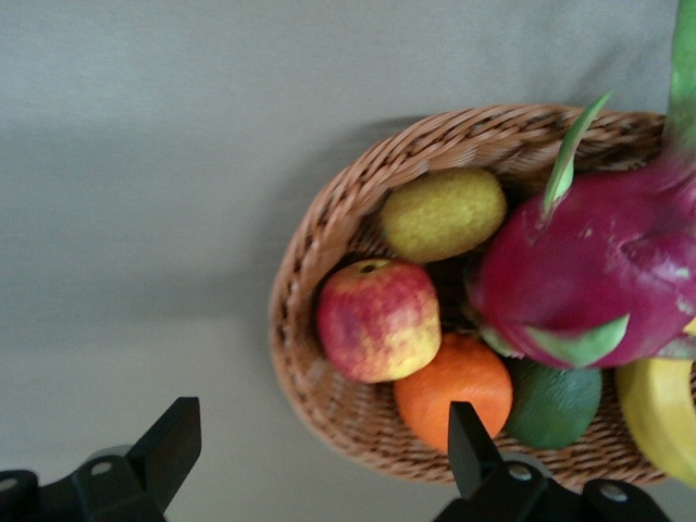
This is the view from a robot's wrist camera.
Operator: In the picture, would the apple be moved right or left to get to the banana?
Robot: right
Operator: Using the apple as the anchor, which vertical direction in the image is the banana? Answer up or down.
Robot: down
